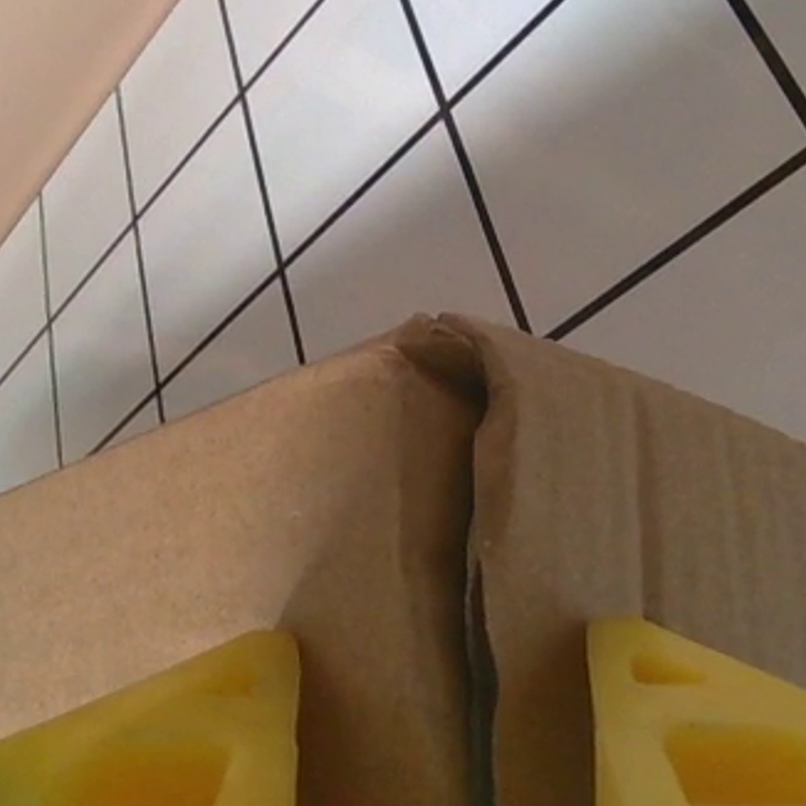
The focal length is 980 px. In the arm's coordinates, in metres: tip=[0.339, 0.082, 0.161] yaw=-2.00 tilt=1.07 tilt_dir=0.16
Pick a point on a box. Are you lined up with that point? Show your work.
Box: at (453, 493)
Where the gripper would land if lowered vertically: (443, 684)
Offset right in the image ≈ 0.006 m
Offset up in the image ≈ 0.017 m
Image right, in the arm's axes = (cos(yaw), sin(yaw)) = (cos(-2.00), sin(-2.00)) = (-0.416, -0.909)
Image up, in the arm's axes = (-sin(yaw), cos(yaw)) = (0.909, -0.416)
Move = offset right × image right + offset up × image up = 0.006 × (-0.416, -0.909) + 0.017 × (0.909, -0.416) = (0.013, -0.013) m
Goal = tip + move = (0.339, 0.082) + (0.013, -0.013) = (0.352, 0.069) m
Distance to move = √(0.013² + (-0.013)²) = 0.018 m
Lined up (within 0.02 m)? 0.018 < 0.02, so yes
